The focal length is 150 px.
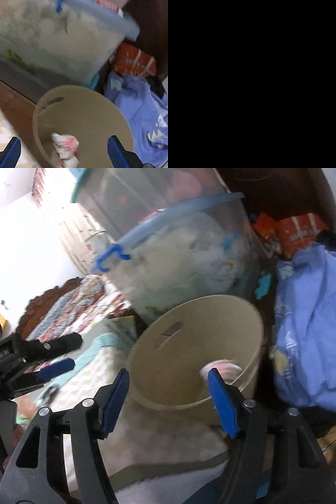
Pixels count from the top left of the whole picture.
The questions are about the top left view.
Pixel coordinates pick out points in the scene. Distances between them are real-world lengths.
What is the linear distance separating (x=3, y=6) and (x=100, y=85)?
1.929 ft

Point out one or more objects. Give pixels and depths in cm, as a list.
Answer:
- round beige bin (119, 119): 33.8 cm
- orange packet (135, 60): 100.3 cm

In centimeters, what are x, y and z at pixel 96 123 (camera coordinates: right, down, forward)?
(3.3, 10.2, 36.6)

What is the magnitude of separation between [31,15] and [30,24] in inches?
1.02

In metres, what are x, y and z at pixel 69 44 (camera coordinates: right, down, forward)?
(-0.032, -0.096, 0.341)

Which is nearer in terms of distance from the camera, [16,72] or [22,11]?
[22,11]

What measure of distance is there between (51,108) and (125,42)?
3.059 feet

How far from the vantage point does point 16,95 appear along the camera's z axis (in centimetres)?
49.6

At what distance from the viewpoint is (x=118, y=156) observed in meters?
0.088

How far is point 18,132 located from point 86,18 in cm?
37.4

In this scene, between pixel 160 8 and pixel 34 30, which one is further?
pixel 160 8

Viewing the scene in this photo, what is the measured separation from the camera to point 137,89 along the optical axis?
703 mm

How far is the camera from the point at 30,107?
489mm

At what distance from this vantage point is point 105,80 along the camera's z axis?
0.819 metres

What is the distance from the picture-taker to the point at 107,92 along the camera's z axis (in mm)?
685

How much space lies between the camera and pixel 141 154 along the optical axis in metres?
0.509

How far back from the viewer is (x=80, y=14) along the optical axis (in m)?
0.291
